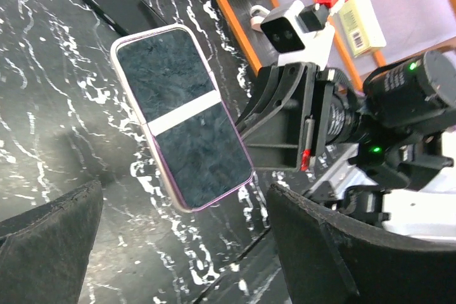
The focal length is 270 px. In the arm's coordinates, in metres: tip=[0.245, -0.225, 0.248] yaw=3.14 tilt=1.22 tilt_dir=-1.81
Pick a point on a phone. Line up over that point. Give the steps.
Phone: at (158, 59)
Spot straight below the gripper: (85, 212)
Gap right in the image ≈ 0.005 m
Gap up in the image ≈ 0.110 m
Image right, in the arm's axes = (cos(yaw), sin(yaw)) = (cos(3.14), sin(3.14)) = (-1.000, 0.002)
Image up, in the arm's axes = (-sin(yaw), cos(yaw)) = (-0.002, -1.000)
Move = gap right × image right + gap up × image up = 0.005 × (-1.000, 0.002) + 0.110 × (-0.002, -1.000) = (-0.005, -0.110) m
Goal = tip + move = (0.245, -0.225) + (-0.005, -0.110) = (0.240, -0.335) m
Length of the move = √((-0.005)² + (-0.110)²) = 0.110 m
Lined up already (within 0.02 m)? 0.110 ≥ 0.02, so no
